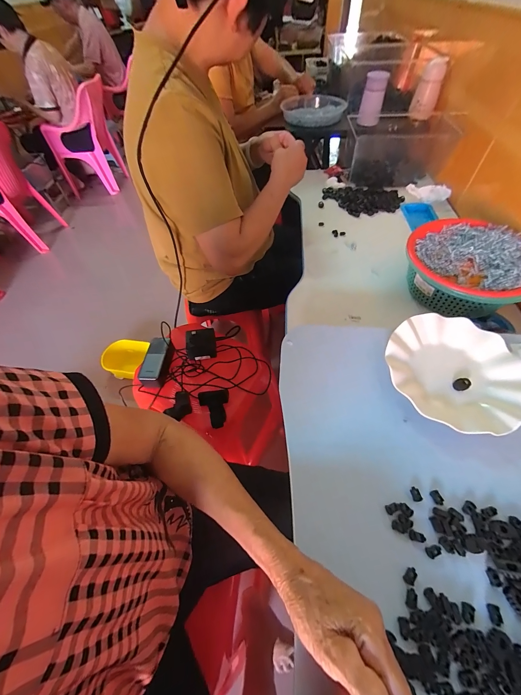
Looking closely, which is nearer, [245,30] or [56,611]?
[56,611]

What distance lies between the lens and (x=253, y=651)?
1.787 feet

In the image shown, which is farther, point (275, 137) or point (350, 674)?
point (275, 137)

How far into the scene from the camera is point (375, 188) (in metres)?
0.85

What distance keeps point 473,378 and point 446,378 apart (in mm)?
38

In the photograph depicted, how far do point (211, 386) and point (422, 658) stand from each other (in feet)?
1.71

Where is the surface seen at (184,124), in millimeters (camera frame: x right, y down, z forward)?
(-136, -399, 473)

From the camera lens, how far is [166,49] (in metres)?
0.45

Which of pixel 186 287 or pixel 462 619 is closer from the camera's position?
pixel 462 619

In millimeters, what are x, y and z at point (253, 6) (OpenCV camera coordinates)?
(-12, -558, 433)

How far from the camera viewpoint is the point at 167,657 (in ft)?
1.27

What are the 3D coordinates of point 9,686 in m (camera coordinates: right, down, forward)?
(-0.136, 0.184, 0.144)

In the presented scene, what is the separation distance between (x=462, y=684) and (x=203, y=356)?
0.65m

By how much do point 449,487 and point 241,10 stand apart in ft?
2.54

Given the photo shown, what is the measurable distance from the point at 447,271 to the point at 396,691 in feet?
1.89

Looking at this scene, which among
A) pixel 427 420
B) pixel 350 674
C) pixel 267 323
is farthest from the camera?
pixel 267 323

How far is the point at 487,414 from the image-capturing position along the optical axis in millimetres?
350

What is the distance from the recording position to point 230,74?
3.417ft

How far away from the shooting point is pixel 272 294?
72.5 cm

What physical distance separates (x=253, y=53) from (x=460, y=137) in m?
0.91

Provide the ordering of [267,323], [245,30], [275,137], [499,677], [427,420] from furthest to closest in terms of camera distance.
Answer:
[267,323] > [275,137] > [245,30] > [427,420] > [499,677]

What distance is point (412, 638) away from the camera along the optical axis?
0.818 feet

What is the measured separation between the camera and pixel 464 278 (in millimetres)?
500
